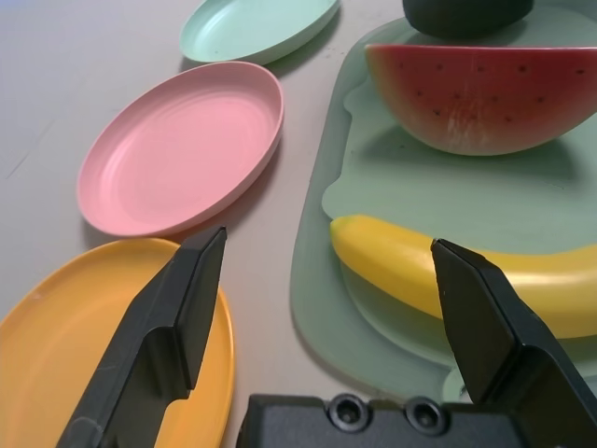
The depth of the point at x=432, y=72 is nineteen centimetres.
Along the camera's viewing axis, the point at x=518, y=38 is twenty-eight centimetres out.
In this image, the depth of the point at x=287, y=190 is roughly twenty-six centimetres.
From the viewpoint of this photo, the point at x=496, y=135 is twenty centimetres away.
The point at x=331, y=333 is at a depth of nineteen centimetres.
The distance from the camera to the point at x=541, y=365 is seven centimetres.
